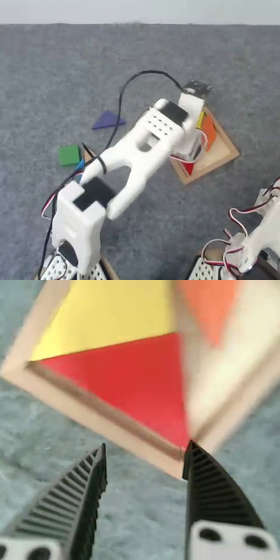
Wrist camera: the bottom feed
Distance (the red triangle at (x=135, y=379), the spot at pixel (x=7, y=309)) - 0.066 m
the red triangle at (x=135, y=379) camera distance - 0.133 m
farthest of the spot at pixel (x=45, y=310) and the spot at pixel (x=143, y=493) - the spot at pixel (x=143, y=493)
